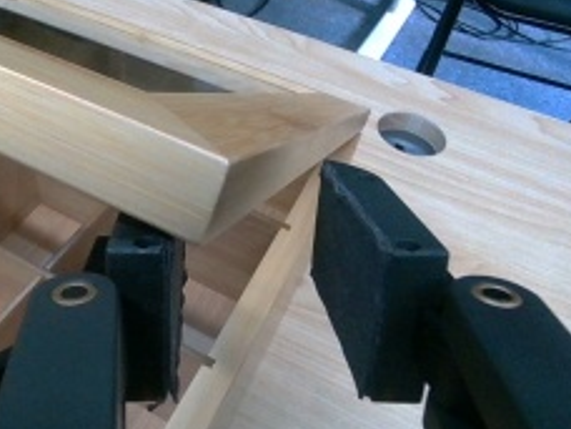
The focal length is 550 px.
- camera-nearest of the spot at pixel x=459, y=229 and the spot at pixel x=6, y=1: the spot at pixel x=6, y=1
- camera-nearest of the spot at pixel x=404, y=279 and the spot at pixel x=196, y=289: the spot at pixel x=404, y=279
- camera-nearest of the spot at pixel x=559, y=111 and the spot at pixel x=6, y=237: the spot at pixel x=6, y=237
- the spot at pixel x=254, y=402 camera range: 25.3 cm
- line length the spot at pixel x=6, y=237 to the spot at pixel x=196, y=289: 10.7 cm
